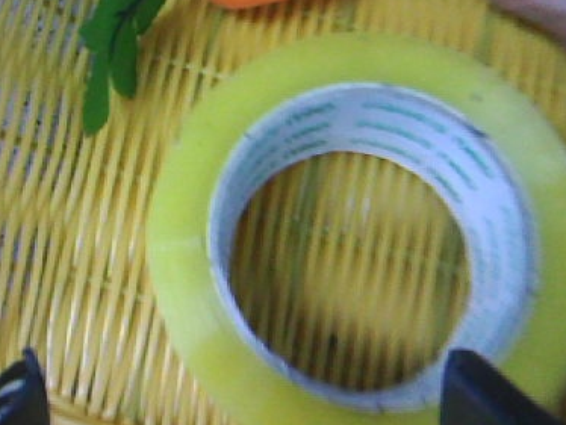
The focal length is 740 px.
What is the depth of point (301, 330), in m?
0.225
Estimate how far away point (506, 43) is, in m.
0.247
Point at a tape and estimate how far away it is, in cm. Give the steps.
Location: (410, 102)
Endpoints: (184, 359), (558, 139)
Apparent size = √((558 − 184)² + (359 − 139)²) = 434 px
Real size ≈ 10.8 cm
Distance = focal length × real size / apparent size = 740 × 10.8 / 434 = 18.4 cm
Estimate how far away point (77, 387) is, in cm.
22.5
